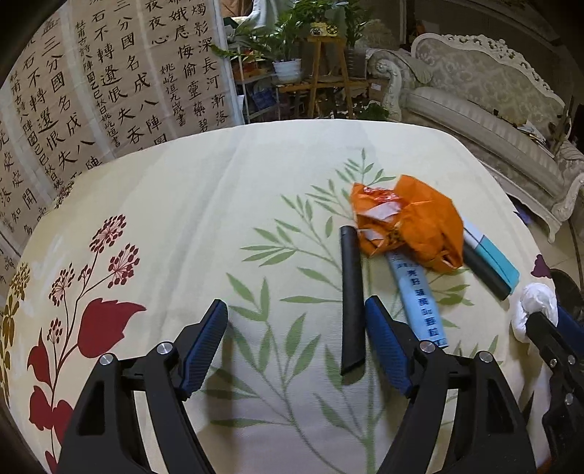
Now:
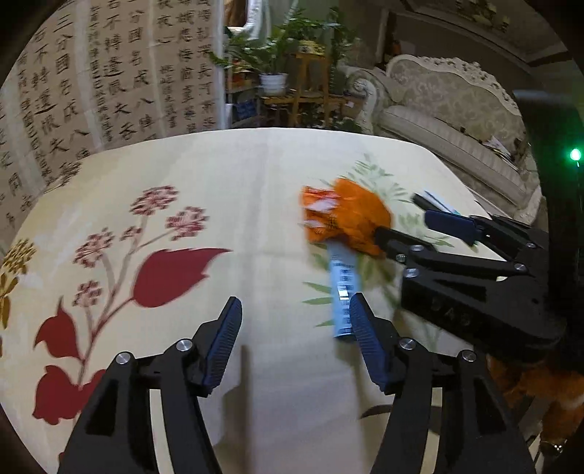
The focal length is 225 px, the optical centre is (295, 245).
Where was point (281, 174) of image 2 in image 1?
[233, 192]
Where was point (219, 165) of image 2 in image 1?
[173, 184]
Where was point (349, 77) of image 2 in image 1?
[371, 59]
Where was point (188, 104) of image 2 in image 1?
[197, 100]
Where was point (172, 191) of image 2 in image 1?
[122, 222]
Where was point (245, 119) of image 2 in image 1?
[264, 109]
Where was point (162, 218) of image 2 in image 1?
[107, 258]
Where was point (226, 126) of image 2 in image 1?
[239, 119]
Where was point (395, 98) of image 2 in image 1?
[422, 79]
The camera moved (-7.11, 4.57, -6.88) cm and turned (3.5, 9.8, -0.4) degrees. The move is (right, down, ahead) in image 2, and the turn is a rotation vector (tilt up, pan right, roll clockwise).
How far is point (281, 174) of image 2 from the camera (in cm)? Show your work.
Same point in image 1: (233, 192)
Lens distortion: small
Without the rotation = (233, 192) rotated by (-3.5, -9.8, 0.4) degrees = (191, 203)
Disparity in x = 191 - 281 = -90 px
Pixels from centre = 191 - 295 = -104 px
Depth = (focal length * move right - pixels from centre * move ahead) / disparity = (225 * (-7.11) - (-104) * (-6.88)) / (-90) = (-1599.75 - 715.52) / (-90) = -2315.27 / (-90) = 25.7 cm
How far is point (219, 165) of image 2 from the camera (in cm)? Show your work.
Same point in image 1: (173, 184)
Lens distortion: too large to triangulate
Estimated depth: about 25.9 cm
